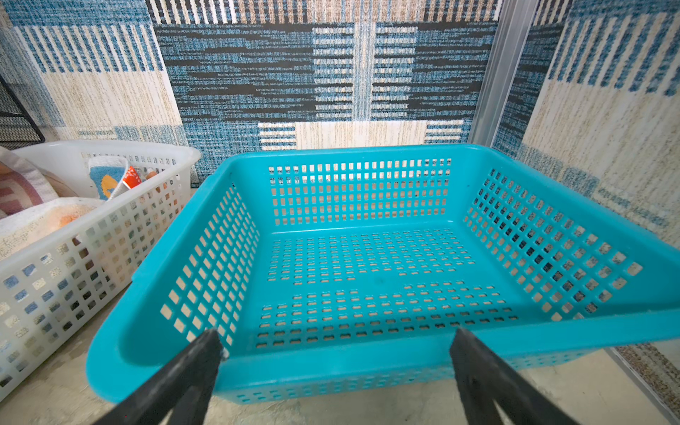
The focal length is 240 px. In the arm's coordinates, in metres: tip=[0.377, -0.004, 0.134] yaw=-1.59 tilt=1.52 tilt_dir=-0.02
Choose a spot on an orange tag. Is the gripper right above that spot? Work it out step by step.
Orange tag: at (131, 179)
Spot straight below the gripper: (334, 367)
Gap right in the picture: about -0.207 m
Gap up in the picture: about 0.174 m
Picture right, in the arm's axes = (cos(yaw), sin(yaw)) = (cos(-1.59), sin(-1.59)) = (-0.019, -1.000)
Picture up, in the arm's axes = (-sin(yaw), cos(yaw)) = (1.000, -0.019)
Move = gap right * picture right + gap up * picture up = -0.207 * (-0.019, -1.000) + 0.174 * (1.000, -0.019) = (0.178, 0.204) m
Goal = tip + move = (0.377, -0.004) + (0.178, 0.204) = (0.555, 0.200) m
Distance to move = sqrt(0.178^2 + 0.204^2) = 0.271 m
Lined up (within 0.02 m)? 0.271 >= 0.02, so no
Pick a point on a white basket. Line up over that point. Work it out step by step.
White basket: at (60, 279)
Spot straight below the gripper: (334, 367)
Gap right in the picture: about -0.222 m
Gap up in the picture: about 0.088 m
Picture right, in the arm's axes = (cos(yaw), sin(yaw)) = (cos(-1.59), sin(-1.59)) = (-0.019, -1.000)
Picture up, in the arm's axes = (-sin(yaw), cos(yaw)) = (1.000, -0.019)
Move = gap right * picture right + gap up * picture up = -0.222 * (-0.019, -1.000) + 0.088 * (1.000, -0.019) = (0.092, 0.220) m
Goal = tip + move = (0.377, -0.004) + (0.092, 0.220) = (0.469, 0.216) m
Distance to move = sqrt(0.092^2 + 0.220^2) = 0.238 m
Lined up to begin with (within 0.02 m)? 0.238 >= 0.02, so no
